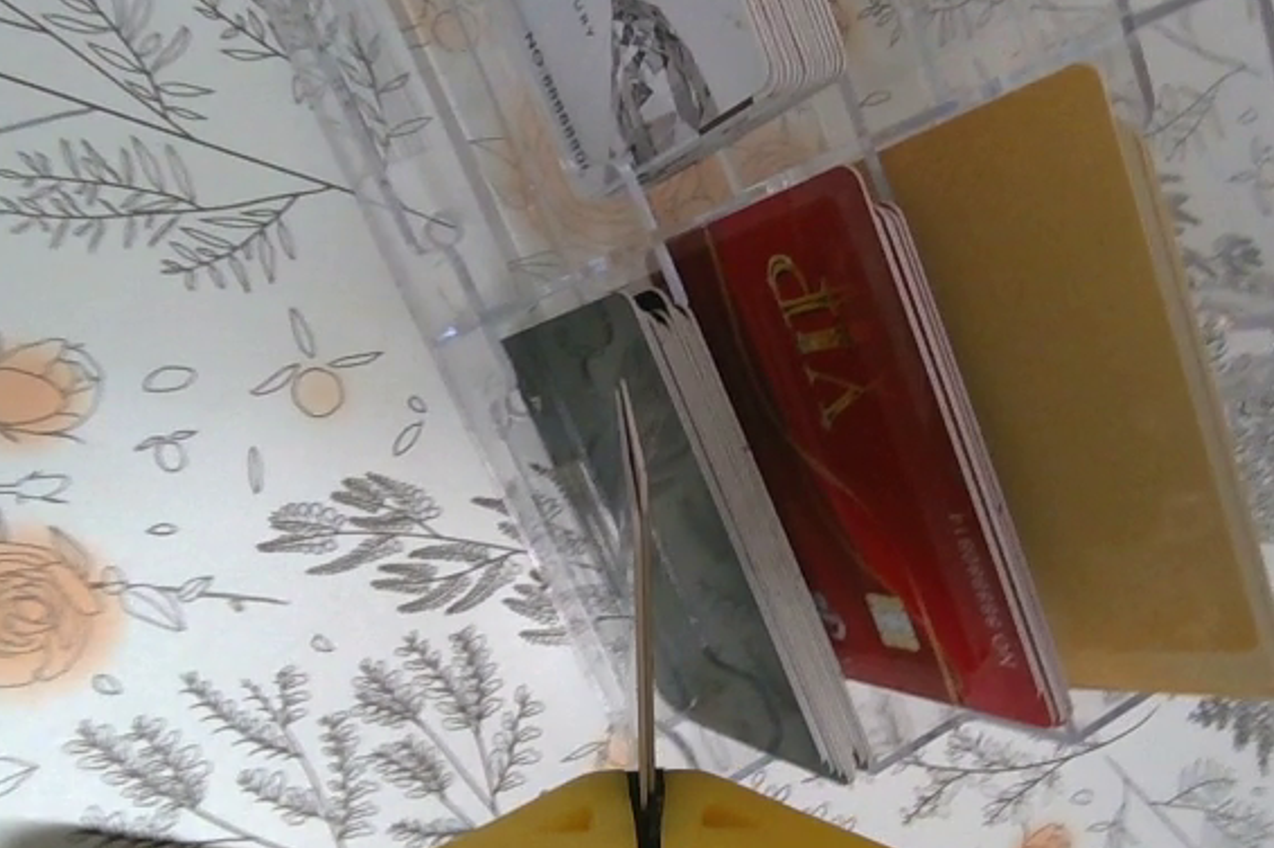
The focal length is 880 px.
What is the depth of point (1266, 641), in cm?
12.3
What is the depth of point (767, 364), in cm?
14.7
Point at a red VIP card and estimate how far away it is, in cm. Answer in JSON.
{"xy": [806, 289], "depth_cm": 13.2}
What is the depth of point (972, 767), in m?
0.229
